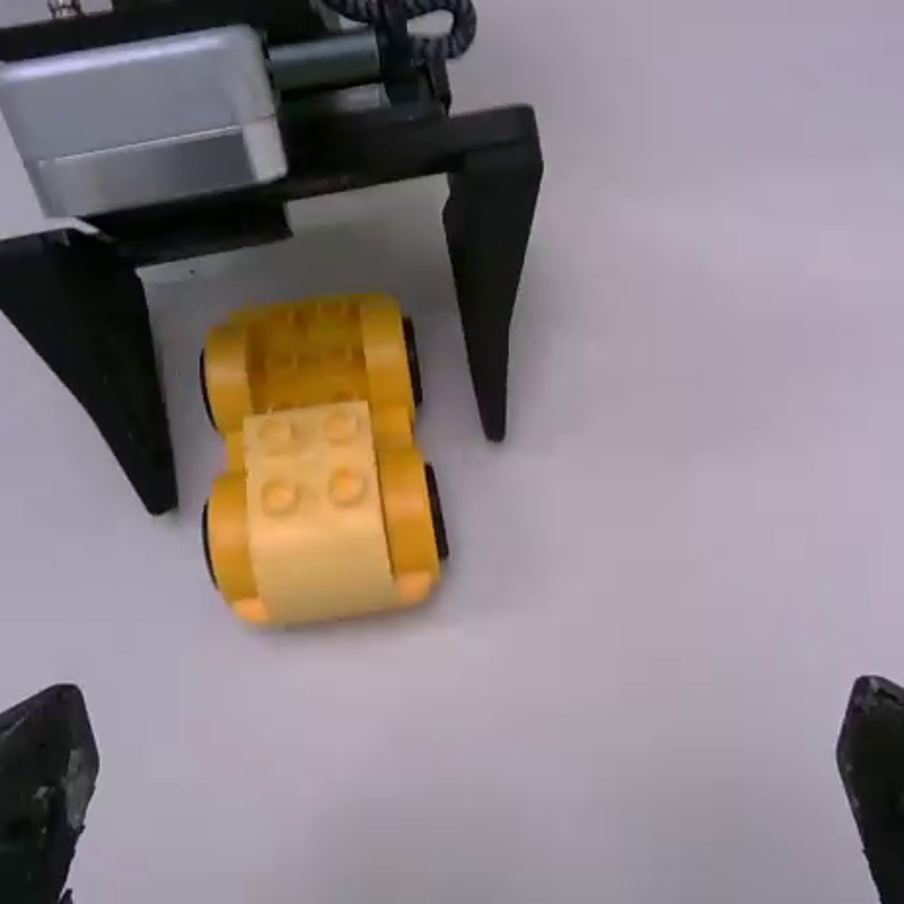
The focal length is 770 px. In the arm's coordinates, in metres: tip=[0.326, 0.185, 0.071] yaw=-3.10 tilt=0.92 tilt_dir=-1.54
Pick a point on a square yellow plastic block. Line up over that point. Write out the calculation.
Square yellow plastic block: pixel (319, 560)
Going straight down, the gripper lands at: (469, 778)
Offset right in the image ≈ -0.035 m
Offset up in the image ≈ 0.046 m
Image right, in the arm's axes = (cos(yaw), sin(yaw)) = (cos(-3.10), sin(-3.10)) = (-0.999, -0.042)
Image up, in the arm's axes = (-sin(yaw), cos(yaw)) = (0.042, -0.999)
Move = offset right * image right + offset up * image up = -0.035 * (-0.999, -0.042) + 0.046 * (0.042, -0.999) = (0.037, -0.044) m
Goal = tip + move = (0.326, 0.185) + (0.037, -0.044) = (0.363, 0.141) m
Length of the move = sqrt(0.037^2 + (-0.044)^2) = 0.057 m
Lined up before moving (within 0.02 m)? 0.057 >= 0.02, so no
